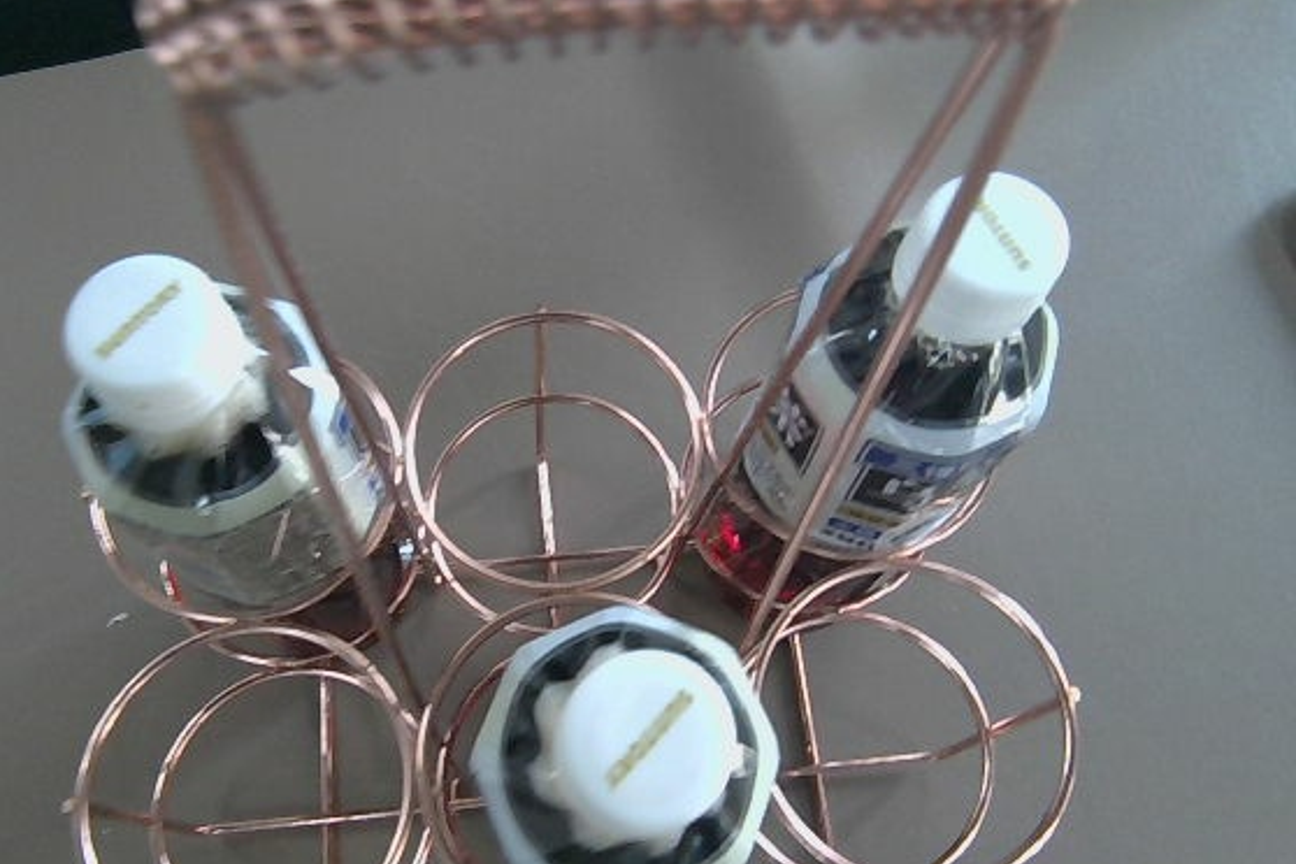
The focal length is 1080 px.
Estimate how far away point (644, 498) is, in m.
0.434
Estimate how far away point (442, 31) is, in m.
0.125
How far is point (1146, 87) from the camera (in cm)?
50.0
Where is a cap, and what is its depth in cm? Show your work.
Pixel: (159, 344)
Edges: (101, 269), (209, 412)
Apparent span = √((209 − 101)² + (412 − 269)²) = 179 px
True span ≈ 3.9 cm
Depth = focal length × true span / apparent span = 1080 × 3.9 / 179 = 23.5 cm
